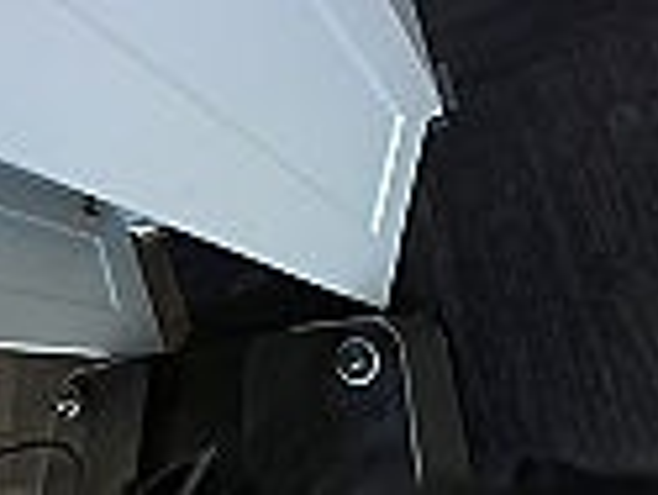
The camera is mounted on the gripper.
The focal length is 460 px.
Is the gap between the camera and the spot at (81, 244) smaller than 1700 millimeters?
yes
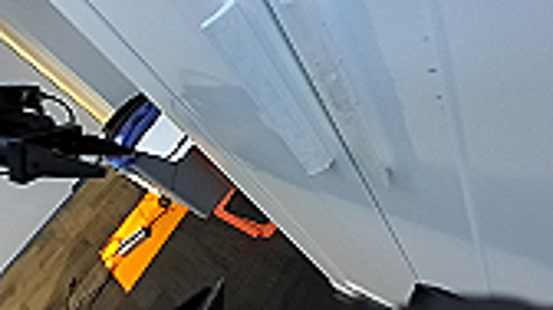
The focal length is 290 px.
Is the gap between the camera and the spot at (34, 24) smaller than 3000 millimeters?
yes
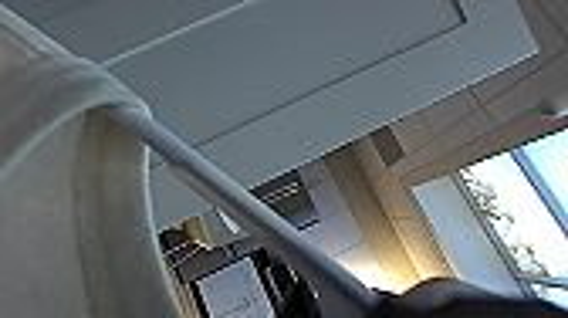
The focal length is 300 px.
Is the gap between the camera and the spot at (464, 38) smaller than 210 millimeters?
no
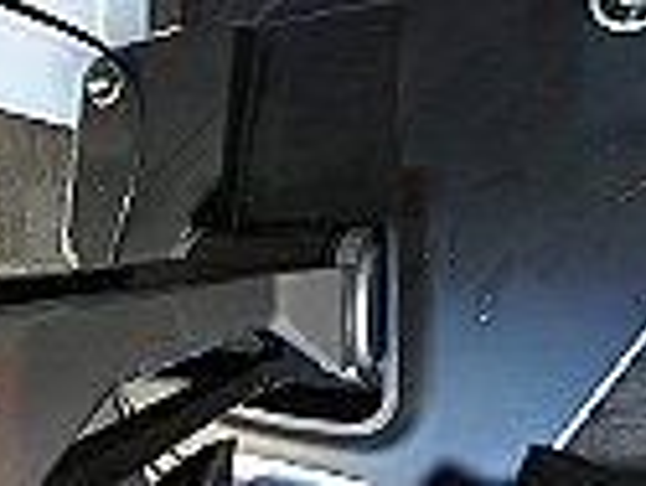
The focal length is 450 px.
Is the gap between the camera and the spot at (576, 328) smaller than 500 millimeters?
yes
